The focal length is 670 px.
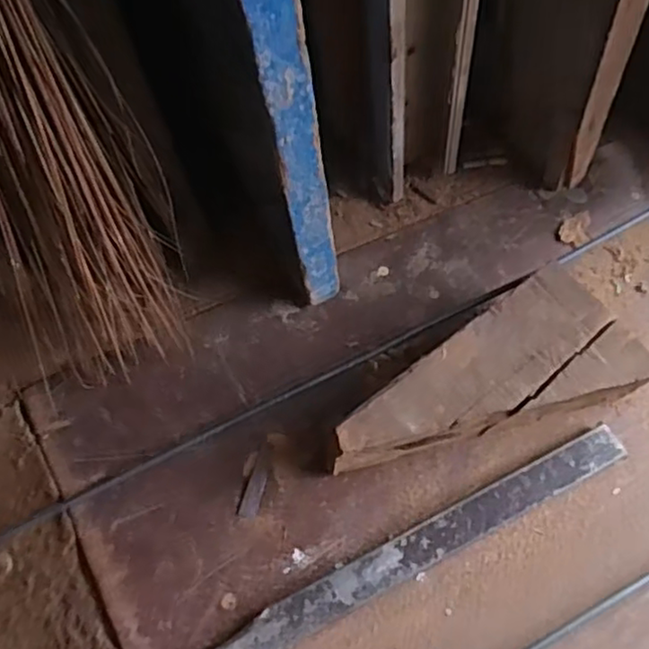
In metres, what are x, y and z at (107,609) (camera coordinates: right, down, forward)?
(-0.177, 0.231, 0.529)

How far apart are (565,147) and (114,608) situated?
60.1 centimetres

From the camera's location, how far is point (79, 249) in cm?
47.2

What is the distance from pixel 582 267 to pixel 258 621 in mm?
482

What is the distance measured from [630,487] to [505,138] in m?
0.391

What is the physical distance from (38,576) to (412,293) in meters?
0.435

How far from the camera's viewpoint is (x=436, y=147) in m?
0.733

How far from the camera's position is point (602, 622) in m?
0.561

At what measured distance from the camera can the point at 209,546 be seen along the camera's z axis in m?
0.556

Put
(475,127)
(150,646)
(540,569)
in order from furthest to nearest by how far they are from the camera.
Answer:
(475,127), (540,569), (150,646)

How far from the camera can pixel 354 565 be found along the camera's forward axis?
54.7cm

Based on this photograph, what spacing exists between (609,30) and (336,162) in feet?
0.973

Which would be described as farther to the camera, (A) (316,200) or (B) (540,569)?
(B) (540,569)

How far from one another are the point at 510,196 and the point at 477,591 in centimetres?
42.6

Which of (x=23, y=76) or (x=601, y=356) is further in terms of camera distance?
(x=601, y=356)

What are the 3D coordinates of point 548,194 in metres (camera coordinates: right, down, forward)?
(0.250, -0.144, 0.771)

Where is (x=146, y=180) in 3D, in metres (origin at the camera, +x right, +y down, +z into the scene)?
(-0.131, -0.106, 0.495)

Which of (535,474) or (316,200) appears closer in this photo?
(316,200)

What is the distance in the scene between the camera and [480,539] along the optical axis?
0.574 meters

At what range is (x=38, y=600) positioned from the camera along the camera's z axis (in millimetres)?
543

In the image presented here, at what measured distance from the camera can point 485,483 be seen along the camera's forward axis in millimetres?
607

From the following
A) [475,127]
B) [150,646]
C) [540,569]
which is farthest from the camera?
[475,127]

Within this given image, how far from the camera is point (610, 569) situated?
0.579 meters
